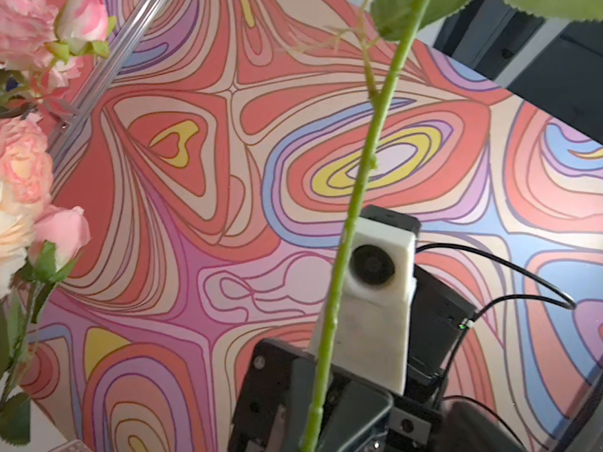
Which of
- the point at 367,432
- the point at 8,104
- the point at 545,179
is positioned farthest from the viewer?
the point at 545,179

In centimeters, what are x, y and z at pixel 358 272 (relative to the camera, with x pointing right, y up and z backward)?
(2.5, -2.0, -24.1)

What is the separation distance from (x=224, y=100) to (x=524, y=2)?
2.482 ft

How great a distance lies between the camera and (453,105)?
0.866 metres

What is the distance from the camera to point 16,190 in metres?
0.243

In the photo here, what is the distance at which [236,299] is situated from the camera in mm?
871

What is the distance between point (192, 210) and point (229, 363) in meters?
0.272

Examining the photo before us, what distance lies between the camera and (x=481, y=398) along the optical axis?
2.794 feet

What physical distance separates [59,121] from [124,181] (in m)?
0.184

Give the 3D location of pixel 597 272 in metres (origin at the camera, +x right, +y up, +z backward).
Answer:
(0.454, -0.060, -0.853)

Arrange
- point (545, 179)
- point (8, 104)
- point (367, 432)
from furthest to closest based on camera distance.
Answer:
point (545, 179), point (8, 104), point (367, 432)

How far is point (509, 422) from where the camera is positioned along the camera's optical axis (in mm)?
849

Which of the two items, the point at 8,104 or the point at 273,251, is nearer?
the point at 8,104

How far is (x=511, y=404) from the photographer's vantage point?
85.0 cm

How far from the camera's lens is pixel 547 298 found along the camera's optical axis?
2.730 feet

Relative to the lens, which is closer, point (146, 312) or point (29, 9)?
point (29, 9)

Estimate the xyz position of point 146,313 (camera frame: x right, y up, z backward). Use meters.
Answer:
(-0.305, -0.158, -0.880)

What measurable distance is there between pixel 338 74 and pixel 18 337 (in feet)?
2.384

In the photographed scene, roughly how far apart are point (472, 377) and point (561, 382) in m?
0.127

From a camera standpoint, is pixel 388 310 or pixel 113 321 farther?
pixel 113 321

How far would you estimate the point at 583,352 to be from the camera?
0.850m

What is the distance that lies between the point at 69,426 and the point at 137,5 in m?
0.815

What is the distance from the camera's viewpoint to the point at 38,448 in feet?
2.448
